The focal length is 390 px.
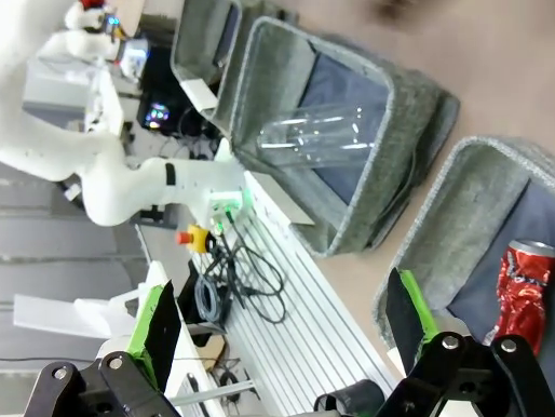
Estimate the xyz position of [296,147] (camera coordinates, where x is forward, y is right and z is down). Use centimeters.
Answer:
(60.7, 2.9, -9.4)

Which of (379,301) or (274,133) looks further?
(274,133)

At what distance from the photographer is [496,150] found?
0.971 ft

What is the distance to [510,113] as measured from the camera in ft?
1.120

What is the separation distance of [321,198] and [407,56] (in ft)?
0.741

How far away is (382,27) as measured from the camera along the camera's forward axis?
1.557 ft

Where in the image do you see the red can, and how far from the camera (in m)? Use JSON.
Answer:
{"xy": [526, 291], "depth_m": 0.289}

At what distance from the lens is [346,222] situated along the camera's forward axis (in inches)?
16.02

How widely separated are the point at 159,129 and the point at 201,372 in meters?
1.883

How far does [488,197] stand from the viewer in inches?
12.98

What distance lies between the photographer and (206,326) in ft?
3.590

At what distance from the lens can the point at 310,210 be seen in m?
0.548

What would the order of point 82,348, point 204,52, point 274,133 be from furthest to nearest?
point 82,348 → point 204,52 → point 274,133

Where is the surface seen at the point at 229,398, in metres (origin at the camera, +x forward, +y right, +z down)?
(0.978, -0.127, 0.512)

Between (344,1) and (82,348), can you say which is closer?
(344,1)

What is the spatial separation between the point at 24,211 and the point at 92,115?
76.36 inches

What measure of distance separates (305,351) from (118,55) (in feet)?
5.102

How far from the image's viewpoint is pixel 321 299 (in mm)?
762
